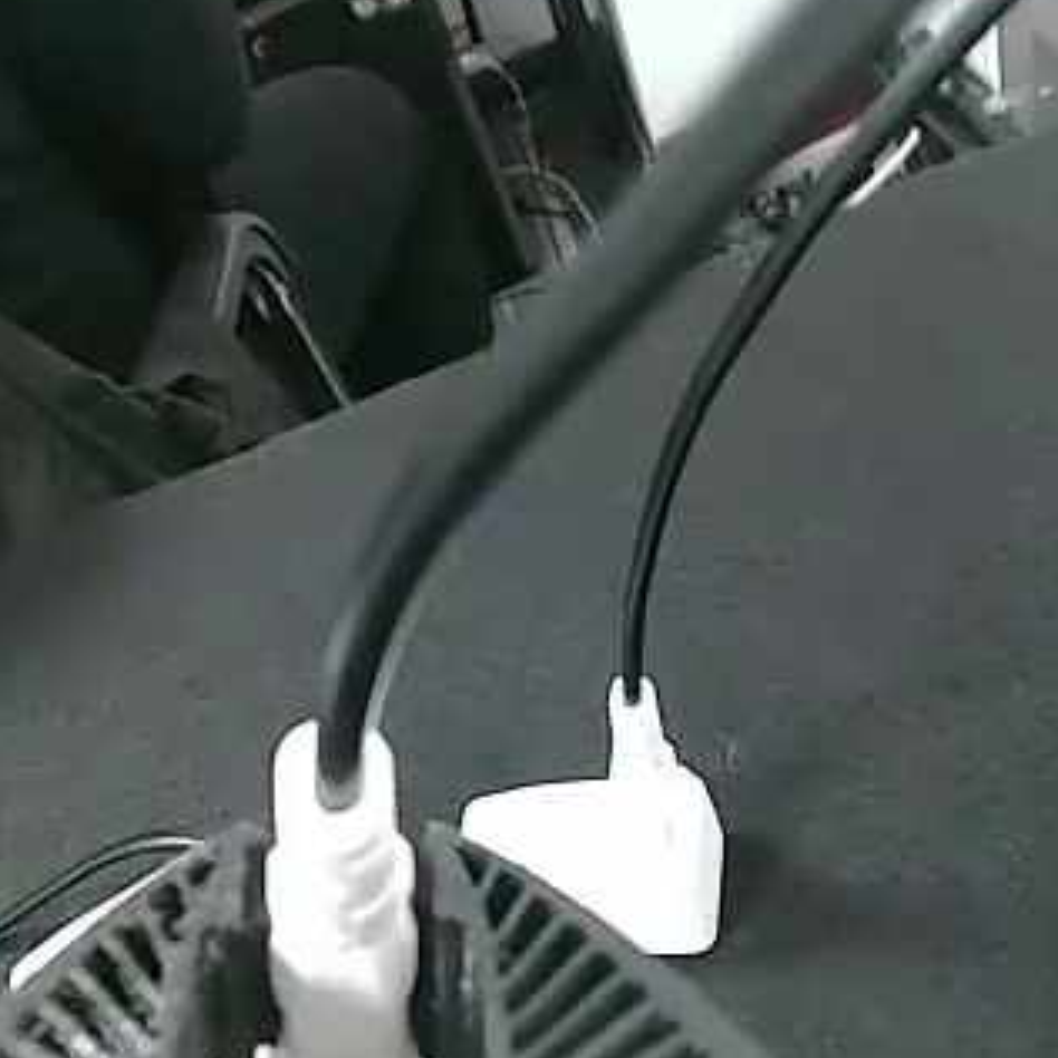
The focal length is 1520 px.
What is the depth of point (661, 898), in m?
0.269
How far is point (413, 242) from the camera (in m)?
1.196
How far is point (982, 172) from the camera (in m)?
0.390
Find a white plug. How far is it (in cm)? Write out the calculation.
Pixel: (631, 842)
Endpoints: (576, 780), (711, 943)
Size in pixels = √((711 − 576)² + (943 − 780)²) = 212 px
True size ≈ 3.8 cm
Depth = focal length × true size / size in pixels = 1520 × 3.8 / 212 = 27.2 cm
